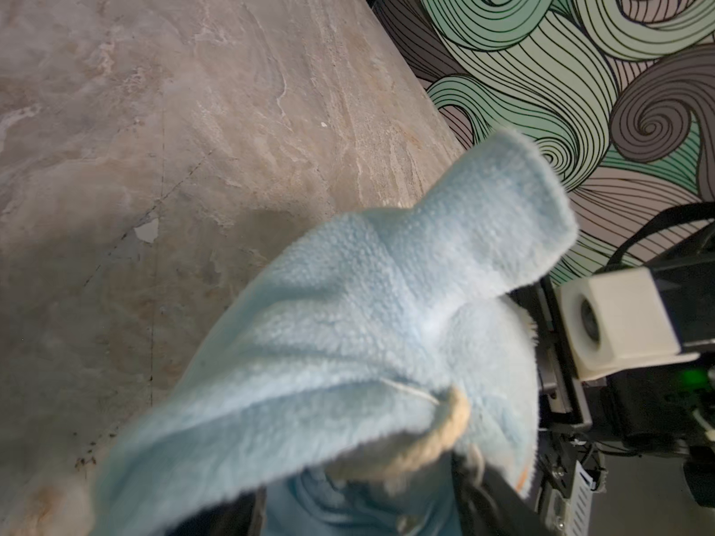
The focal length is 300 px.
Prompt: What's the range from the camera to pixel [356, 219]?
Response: 3.7 inches.

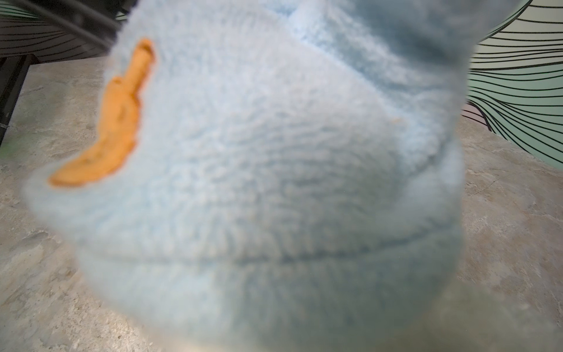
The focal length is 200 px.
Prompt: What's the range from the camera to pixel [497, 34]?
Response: 14.3 inches.

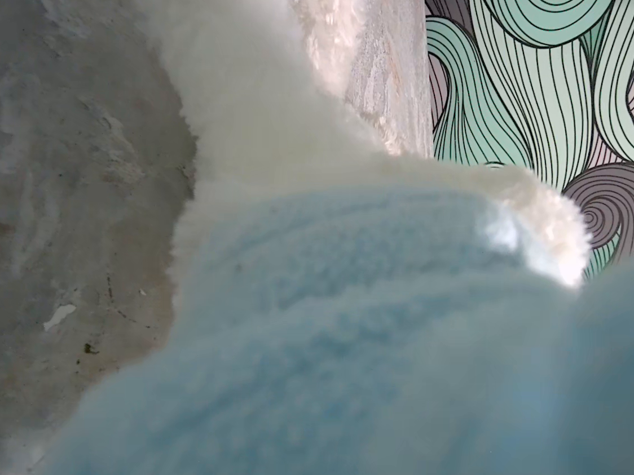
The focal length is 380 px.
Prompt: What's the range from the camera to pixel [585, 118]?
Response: 20.9 inches.

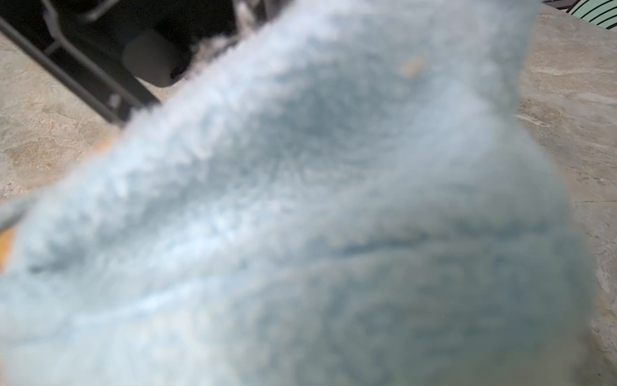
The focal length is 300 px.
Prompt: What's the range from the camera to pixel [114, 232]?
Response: 1.8 inches.

